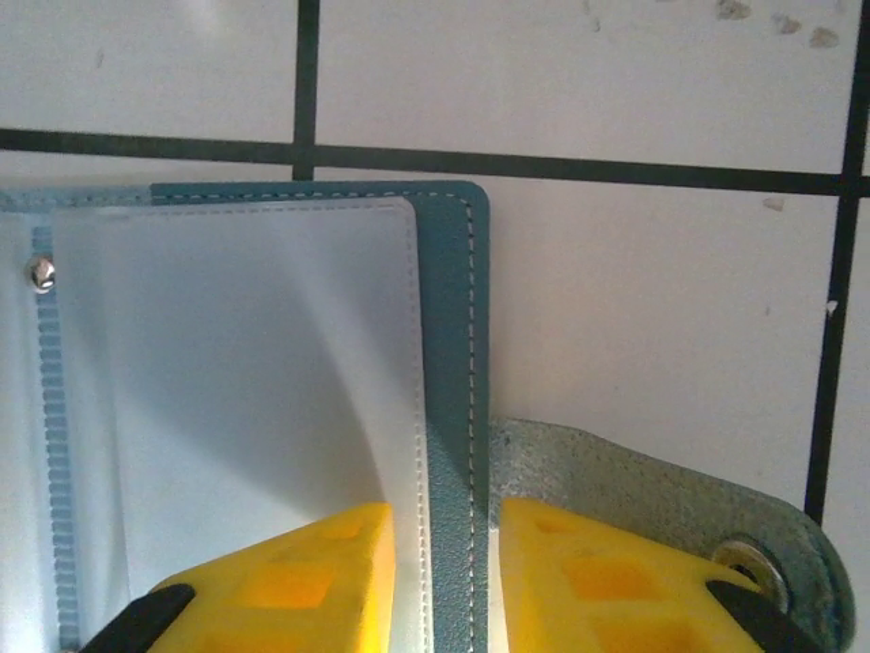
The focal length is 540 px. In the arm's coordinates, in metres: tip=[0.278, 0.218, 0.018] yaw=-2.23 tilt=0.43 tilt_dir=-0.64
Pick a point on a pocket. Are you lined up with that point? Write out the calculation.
Pocket: at (231, 381)
Going straight down, the gripper lands at: (446, 519)
Error right in the image ≈ -0.036 m
Error up in the image ≈ 0.027 m
Image right, in the arm's axes = (cos(yaw), sin(yaw)) = (cos(-2.23), sin(-2.23)) = (-0.612, -0.790)
Image up, in the arm's axes = (-sin(yaw), cos(yaw)) = (0.790, -0.612)
Move = error right × image right + error up × image up = -0.036 × (-0.612, -0.790) + 0.027 × (0.790, -0.612) = (0.043, 0.012) m
Target = tip + move = (0.278, 0.218) + (0.043, 0.012) = (0.321, 0.230) m
Distance to move = √(0.043² + 0.012²) = 0.045 m
Lined up (within 0.02 m)? 0.045 ≥ 0.02, so no
